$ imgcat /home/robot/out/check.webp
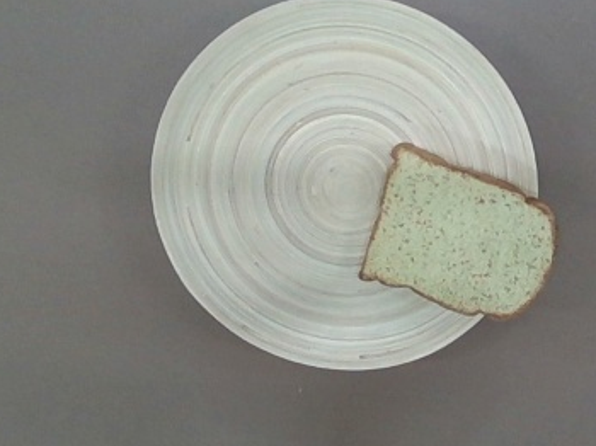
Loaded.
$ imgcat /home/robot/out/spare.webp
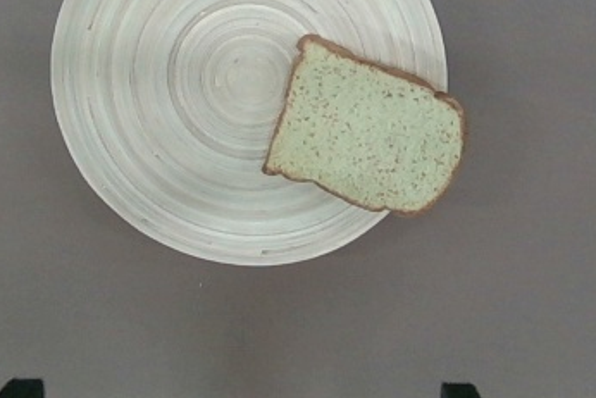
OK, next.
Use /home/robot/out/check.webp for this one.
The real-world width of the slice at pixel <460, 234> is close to 14.0 centimeters.
